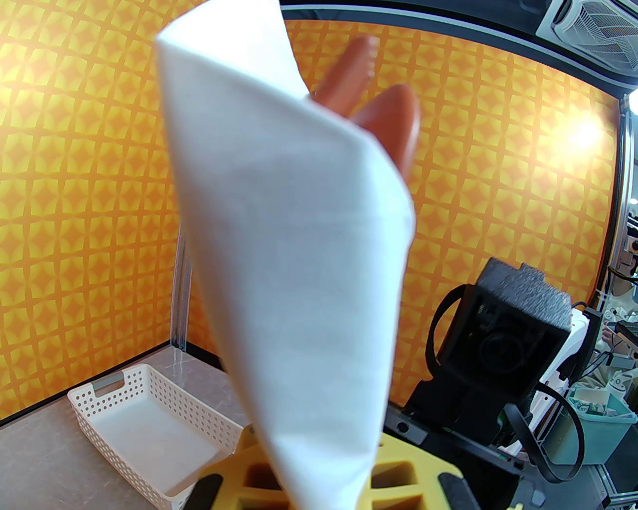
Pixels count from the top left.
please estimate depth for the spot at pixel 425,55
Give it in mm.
596 mm.

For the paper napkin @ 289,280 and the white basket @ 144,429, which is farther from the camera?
The white basket.

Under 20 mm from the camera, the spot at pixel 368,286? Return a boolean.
False

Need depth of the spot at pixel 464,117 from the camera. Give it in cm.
59.7 cm.

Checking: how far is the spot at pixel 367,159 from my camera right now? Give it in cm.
4.2 cm.

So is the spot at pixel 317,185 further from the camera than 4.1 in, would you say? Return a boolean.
False

